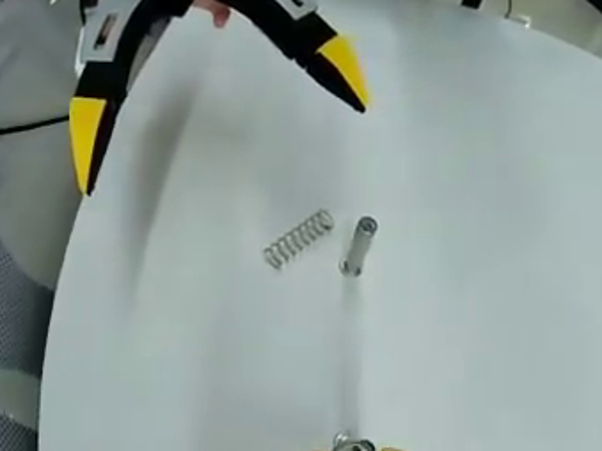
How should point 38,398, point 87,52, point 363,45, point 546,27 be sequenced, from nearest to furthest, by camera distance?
1. point 87,52
2. point 38,398
3. point 363,45
4. point 546,27

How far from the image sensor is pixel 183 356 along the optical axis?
0.22 meters

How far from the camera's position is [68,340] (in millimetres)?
223

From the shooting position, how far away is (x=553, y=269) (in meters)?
0.27

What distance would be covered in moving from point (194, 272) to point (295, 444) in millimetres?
133

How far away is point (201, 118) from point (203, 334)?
0.20 m

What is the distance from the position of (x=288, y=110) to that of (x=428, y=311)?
8.40 inches

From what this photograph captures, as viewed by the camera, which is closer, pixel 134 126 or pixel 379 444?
pixel 379 444

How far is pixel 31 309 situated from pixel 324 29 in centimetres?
29.0

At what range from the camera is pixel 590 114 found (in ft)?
1.30

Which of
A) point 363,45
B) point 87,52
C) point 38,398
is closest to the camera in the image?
point 87,52

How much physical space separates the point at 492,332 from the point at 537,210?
0.14 metres

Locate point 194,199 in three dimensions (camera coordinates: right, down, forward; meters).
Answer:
(-0.082, -0.022, 0.283)

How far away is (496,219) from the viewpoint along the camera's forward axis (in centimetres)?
28.9

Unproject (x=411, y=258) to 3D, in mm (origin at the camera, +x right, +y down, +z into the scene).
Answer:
(80, 23, 265)

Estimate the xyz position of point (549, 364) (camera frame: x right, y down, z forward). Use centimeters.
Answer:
(18.8, 10.0, 22.5)

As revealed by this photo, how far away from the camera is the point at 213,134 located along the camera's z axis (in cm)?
31.9

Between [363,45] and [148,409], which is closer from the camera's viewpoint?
[148,409]

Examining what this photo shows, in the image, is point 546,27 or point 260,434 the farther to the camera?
point 546,27

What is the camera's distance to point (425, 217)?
28.4 centimetres

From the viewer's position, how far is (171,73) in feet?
1.20

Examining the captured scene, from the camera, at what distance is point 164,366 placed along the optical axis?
21.9 centimetres

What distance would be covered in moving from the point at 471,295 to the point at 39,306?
1.112 feet
